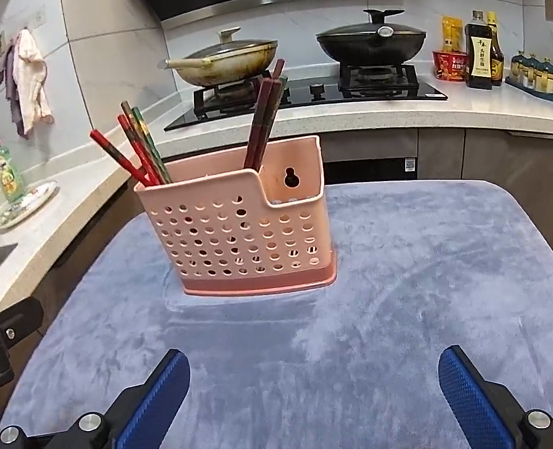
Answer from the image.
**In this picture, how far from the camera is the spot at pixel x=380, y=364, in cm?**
Around 24.8 centimetres

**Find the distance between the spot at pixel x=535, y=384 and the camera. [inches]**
Around 7.2 inches

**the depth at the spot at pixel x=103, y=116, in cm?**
Around 81.2 centimetres

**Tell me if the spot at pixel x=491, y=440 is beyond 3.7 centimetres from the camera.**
Yes

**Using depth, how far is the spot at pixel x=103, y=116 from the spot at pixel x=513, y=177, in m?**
Around 1.129 metres

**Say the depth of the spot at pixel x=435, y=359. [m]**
Around 0.235 metres

